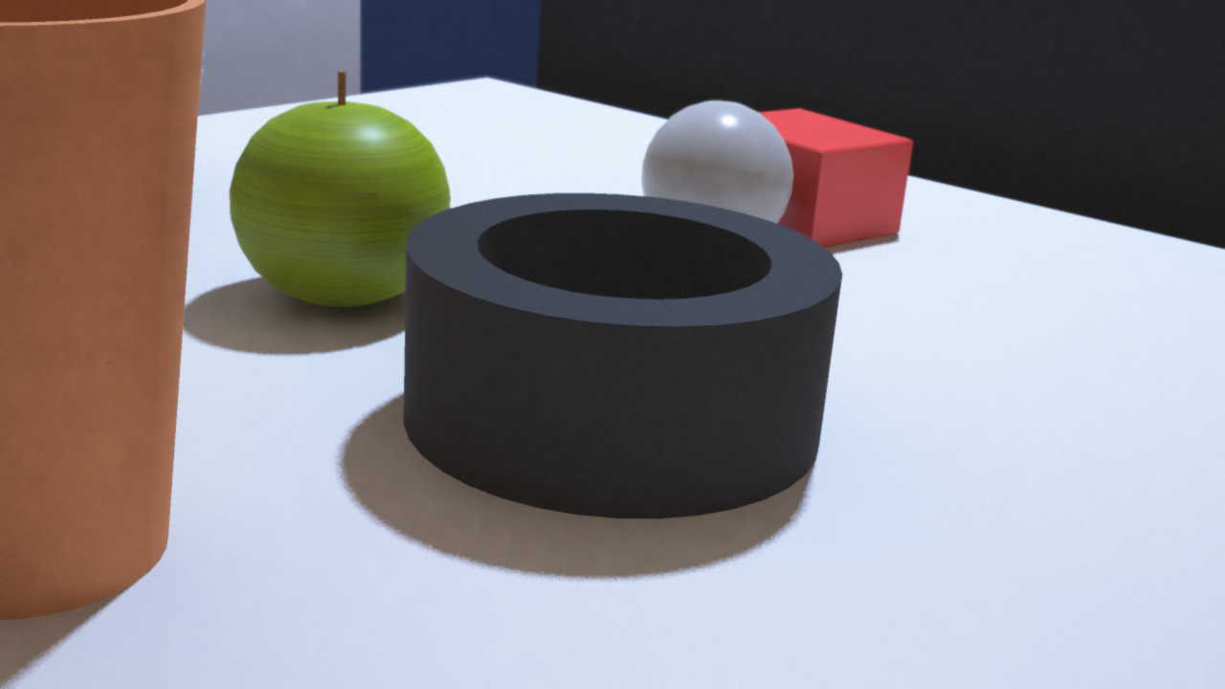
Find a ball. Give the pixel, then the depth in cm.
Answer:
(720,161), 48.7 cm

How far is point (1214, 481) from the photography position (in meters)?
0.36

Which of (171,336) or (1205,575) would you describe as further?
(1205,575)

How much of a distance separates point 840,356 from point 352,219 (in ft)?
0.51

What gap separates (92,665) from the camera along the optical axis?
9.96 inches

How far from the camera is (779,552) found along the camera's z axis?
0.31 metres

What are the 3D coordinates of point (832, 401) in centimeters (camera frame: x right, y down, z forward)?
(6.3, 1.6, 39.5)

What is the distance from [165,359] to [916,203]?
0.42 m

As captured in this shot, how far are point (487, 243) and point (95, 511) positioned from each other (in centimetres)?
13.5

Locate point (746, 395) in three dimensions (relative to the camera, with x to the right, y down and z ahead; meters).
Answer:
(0.031, 0.012, 0.318)

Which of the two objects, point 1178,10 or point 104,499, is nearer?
point 104,499

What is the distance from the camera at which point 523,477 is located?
0.32m

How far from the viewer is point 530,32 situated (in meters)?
2.87

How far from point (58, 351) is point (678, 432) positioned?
0.440 feet

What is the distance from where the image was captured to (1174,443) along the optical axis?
1.258ft

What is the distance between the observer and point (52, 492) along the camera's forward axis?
0.841 feet

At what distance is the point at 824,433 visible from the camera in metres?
0.37

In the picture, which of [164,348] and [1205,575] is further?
[1205,575]
